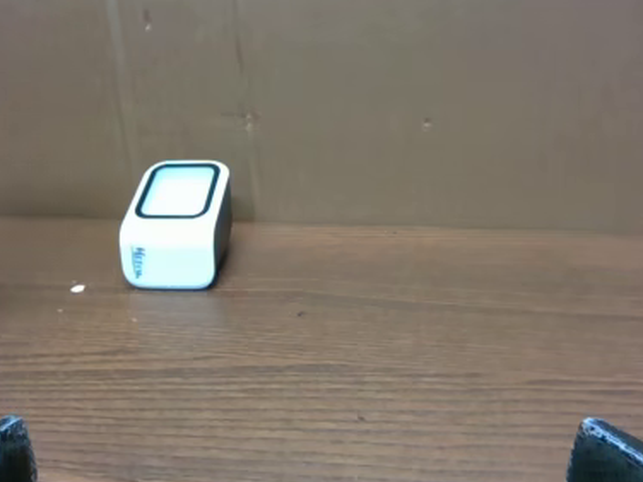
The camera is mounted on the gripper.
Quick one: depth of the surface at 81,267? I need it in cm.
Close to 56.6cm.
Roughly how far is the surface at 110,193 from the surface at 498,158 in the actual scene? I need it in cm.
Around 45.8cm, point to point.
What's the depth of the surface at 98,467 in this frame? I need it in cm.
Estimated at 32.5cm.
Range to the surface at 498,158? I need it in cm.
It's about 59.5cm away.
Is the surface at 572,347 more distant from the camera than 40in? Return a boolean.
False
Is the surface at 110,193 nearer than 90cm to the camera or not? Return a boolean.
True
